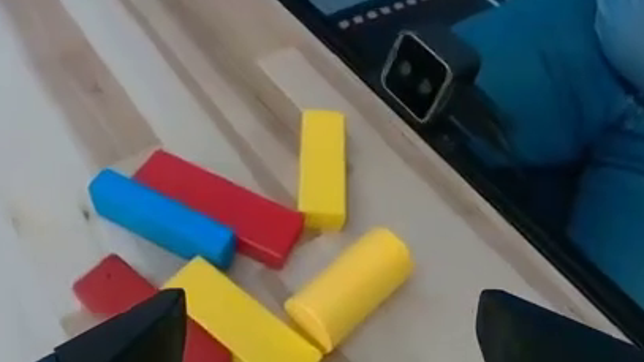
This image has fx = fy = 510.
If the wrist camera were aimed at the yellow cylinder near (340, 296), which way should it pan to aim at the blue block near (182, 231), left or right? Left
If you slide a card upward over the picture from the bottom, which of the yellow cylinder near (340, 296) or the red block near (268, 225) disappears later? The red block
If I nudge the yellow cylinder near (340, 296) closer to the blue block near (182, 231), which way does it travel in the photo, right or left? Left
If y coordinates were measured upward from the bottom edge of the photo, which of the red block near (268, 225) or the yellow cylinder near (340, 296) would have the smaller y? The yellow cylinder
